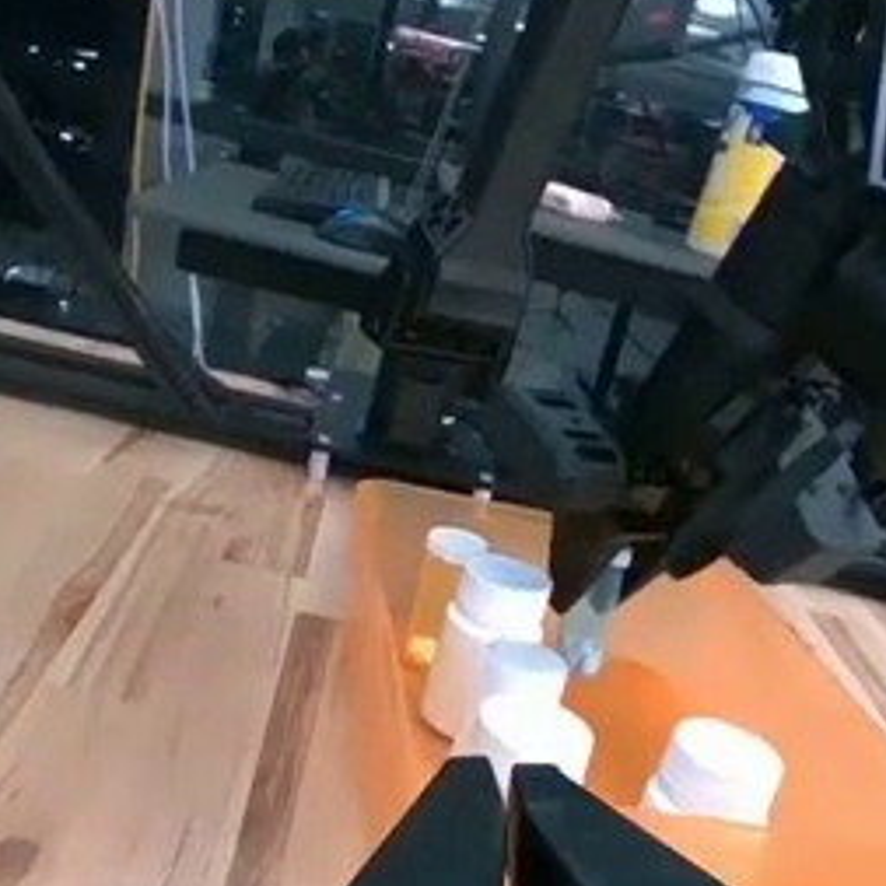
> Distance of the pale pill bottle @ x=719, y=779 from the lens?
13.6in
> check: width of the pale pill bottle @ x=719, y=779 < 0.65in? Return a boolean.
False
